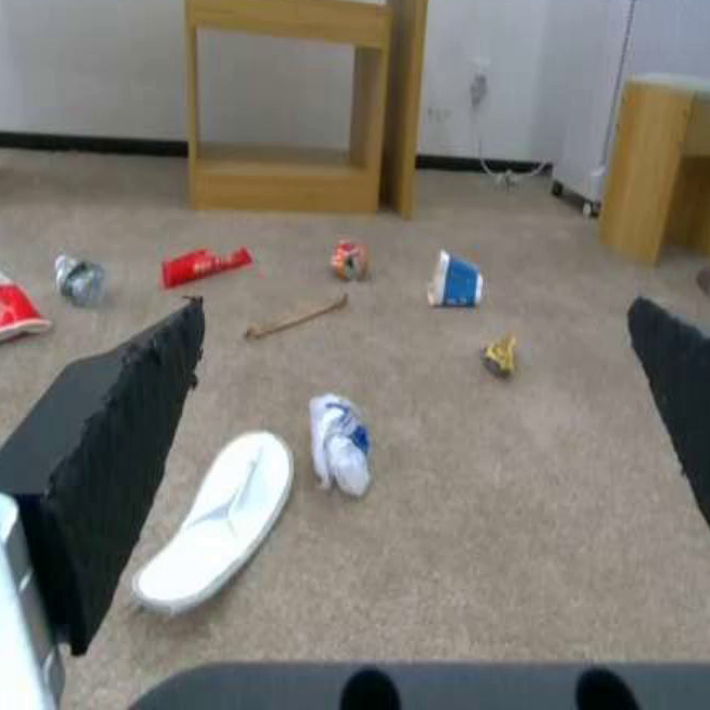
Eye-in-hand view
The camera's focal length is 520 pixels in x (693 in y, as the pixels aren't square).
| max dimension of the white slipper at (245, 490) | 24.1 centimetres |
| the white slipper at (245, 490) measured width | 8.9 centimetres |
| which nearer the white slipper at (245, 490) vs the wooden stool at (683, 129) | the white slipper |
